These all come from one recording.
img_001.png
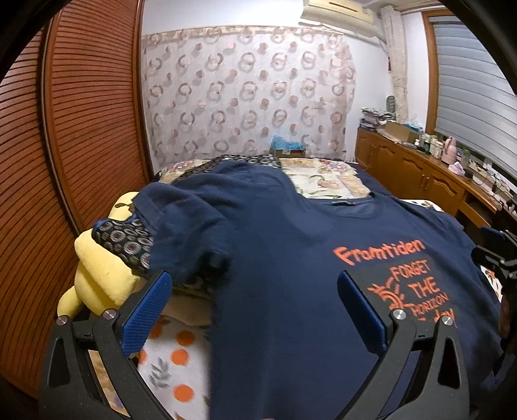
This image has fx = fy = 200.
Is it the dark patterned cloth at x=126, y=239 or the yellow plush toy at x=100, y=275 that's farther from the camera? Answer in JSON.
{"answer": "yellow plush toy"}
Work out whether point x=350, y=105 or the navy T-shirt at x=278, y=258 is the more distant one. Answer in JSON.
{"answer": "point x=350, y=105"}
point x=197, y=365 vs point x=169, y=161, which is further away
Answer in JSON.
{"answer": "point x=169, y=161"}
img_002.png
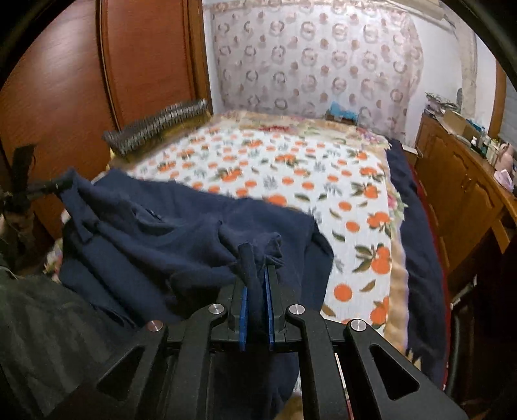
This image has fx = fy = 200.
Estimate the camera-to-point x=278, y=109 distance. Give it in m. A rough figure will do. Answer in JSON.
{"answer_m": 2.00}
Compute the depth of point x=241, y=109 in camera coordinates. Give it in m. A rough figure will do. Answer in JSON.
{"answer_m": 2.14}
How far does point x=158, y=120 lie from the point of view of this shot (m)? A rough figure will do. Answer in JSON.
{"answer_m": 0.41}
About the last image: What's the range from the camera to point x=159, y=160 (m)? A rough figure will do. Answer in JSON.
{"answer_m": 0.39}
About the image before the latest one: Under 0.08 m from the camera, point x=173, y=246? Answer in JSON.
{"answer": false}
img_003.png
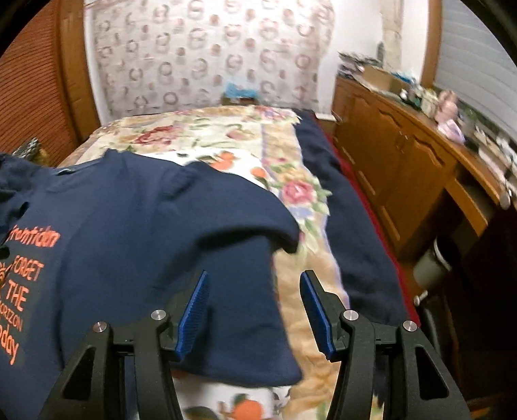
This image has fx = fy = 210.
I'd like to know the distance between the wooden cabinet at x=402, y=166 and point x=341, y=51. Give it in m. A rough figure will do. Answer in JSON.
{"answer_m": 1.25}
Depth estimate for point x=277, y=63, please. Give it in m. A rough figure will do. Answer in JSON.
{"answer_m": 1.54}
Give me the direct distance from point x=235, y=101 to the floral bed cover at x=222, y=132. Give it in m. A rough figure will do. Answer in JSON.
{"answer_m": 0.91}
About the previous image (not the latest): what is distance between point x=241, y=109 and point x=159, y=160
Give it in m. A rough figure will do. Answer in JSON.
{"answer_m": 2.11}
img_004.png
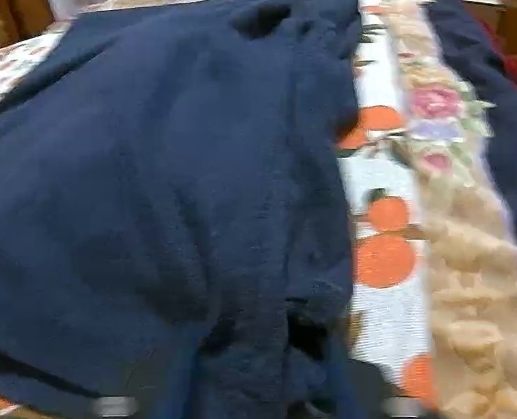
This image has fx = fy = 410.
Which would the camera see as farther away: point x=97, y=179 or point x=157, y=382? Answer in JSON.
{"answer": "point x=97, y=179"}
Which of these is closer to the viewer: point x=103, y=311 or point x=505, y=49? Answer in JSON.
{"answer": "point x=103, y=311"}
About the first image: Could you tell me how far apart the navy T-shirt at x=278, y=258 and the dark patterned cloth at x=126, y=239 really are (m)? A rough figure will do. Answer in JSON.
{"answer_m": 0.16}
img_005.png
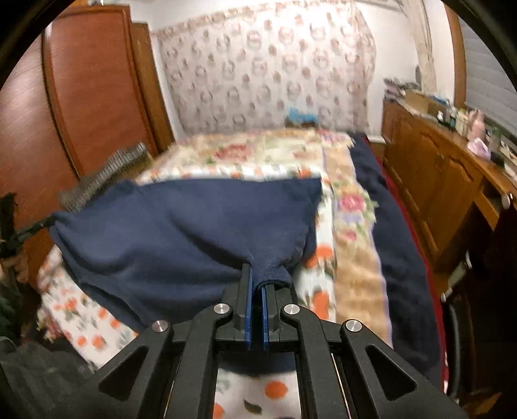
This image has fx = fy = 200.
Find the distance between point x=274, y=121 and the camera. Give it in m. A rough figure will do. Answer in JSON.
{"answer_m": 1.96}
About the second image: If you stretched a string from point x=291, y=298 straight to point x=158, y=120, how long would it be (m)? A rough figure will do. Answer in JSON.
{"answer_m": 0.50}
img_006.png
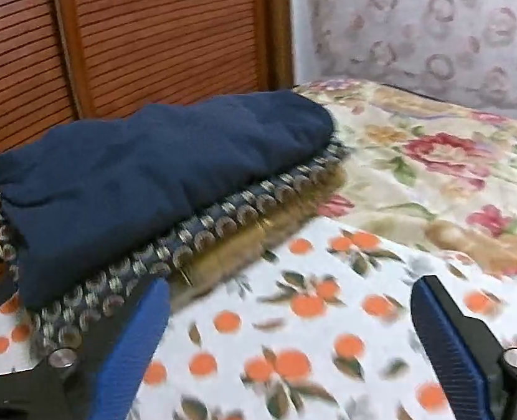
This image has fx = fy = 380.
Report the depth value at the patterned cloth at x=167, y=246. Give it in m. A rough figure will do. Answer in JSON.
{"answer_m": 0.29}
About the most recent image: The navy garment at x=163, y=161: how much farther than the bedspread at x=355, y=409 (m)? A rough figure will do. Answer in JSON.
{"answer_m": 0.07}
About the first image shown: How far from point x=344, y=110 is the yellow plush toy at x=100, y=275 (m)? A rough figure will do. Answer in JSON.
{"answer_m": 2.31}
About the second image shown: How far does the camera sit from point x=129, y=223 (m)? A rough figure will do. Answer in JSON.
{"answer_m": 0.17}
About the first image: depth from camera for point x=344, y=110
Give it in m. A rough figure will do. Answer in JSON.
{"answer_m": 1.76}
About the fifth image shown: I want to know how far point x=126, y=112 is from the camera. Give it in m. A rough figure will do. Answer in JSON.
{"answer_m": 0.99}
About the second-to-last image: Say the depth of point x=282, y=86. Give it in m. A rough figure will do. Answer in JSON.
{"answer_m": 1.68}
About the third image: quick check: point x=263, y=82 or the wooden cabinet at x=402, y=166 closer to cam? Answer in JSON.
{"answer": "wooden cabinet at x=402, y=166"}
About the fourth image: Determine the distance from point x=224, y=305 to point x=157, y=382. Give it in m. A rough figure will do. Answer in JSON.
{"answer_m": 0.03}
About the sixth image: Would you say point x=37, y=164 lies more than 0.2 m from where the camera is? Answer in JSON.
{"answer": true}
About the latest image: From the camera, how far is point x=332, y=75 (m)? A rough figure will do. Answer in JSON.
{"answer_m": 2.12}
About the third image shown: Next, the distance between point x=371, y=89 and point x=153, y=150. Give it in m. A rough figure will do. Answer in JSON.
{"answer_m": 1.42}
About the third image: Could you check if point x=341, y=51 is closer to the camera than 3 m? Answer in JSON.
{"answer": true}
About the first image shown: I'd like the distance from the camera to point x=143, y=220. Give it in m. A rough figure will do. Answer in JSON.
{"answer_m": 0.22}
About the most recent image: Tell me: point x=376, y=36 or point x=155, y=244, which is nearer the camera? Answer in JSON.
{"answer": "point x=155, y=244"}
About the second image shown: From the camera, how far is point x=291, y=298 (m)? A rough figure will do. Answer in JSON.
{"answer_m": 0.09}
